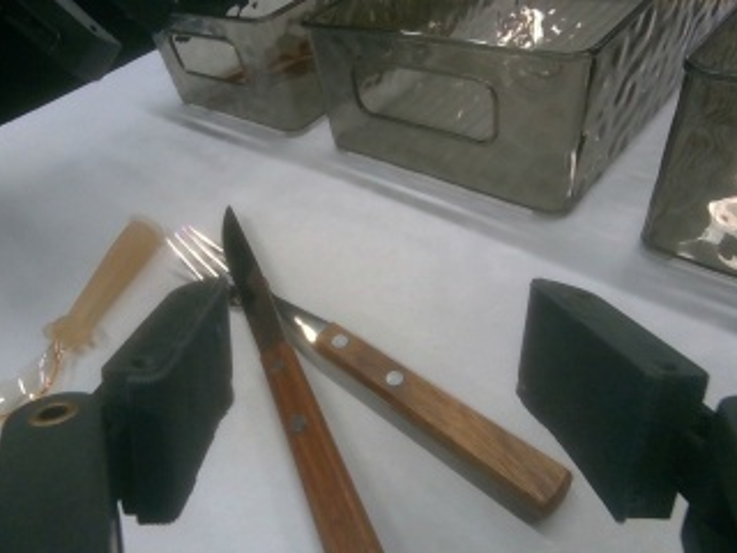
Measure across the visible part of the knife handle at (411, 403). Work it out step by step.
Physical span ≈ 9.6 cm
Opposite edges: (315, 340), (559, 502)
Span in pixels = √((559 − 315)² + (502 − 340)²) = 293 px
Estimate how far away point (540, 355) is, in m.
0.096
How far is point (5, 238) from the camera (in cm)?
32.0
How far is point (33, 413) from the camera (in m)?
0.064
